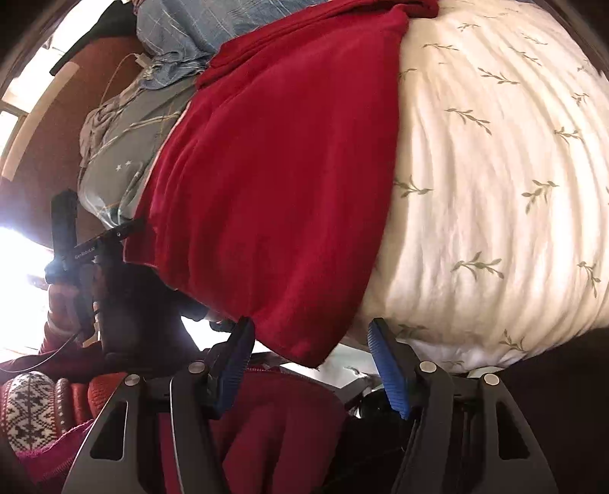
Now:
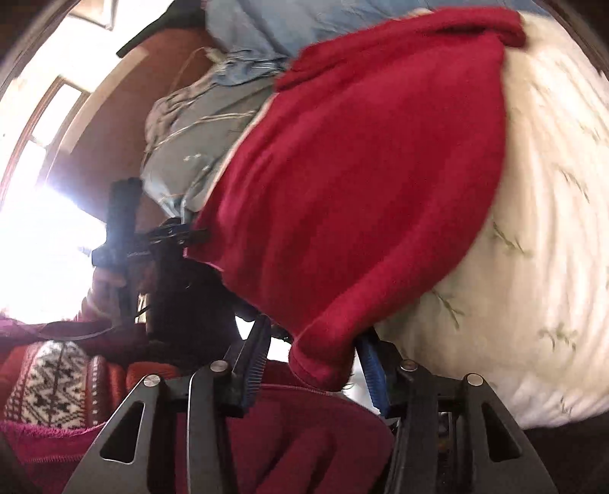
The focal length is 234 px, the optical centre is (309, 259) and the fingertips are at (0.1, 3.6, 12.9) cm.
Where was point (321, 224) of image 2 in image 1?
[240, 208]
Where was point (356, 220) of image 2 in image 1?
[270, 201]
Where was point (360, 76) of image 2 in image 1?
[271, 64]
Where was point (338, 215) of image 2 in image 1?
[253, 198]
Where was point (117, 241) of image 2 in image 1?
[63, 251]
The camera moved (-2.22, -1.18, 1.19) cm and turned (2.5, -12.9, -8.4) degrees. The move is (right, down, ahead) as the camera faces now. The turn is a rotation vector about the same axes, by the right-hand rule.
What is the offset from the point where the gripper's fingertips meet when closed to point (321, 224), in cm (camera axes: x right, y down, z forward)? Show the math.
In image 1: (240, 208)
Lens distortion: too large to triangulate
Depth: about 13.9 cm
Right of the camera = (x - centre x) * depth / focal length = (321 - 309) * 13.9 / 234 = 0.7 cm
Down from the camera = (y - centre y) * depth / focal length = (224 - 259) * 13.9 / 234 = -2.1 cm
From the fingertips = (right, down, depth) - fingertips = (0.7, -2.1, 13.9) - (0.1, 3.6, 12.9) = (0.6, -5.7, 1.0) cm
Would closing now pinch that exact spot? no
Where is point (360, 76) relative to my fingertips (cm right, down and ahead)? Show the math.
In image 1: (271, 64)
Lens distortion: too large to triangulate
Depth: about 16.7 cm
Right of the camera: about 4.8 cm
Down from the camera: about -17.3 cm
From the fingertips = (right, down, depth) - fingertips = (4.8, -17.3, 16.7) - (0.1, 3.6, 12.9) = (4.7, -20.9, 3.8) cm
Would closing now pinch that exact spot? no
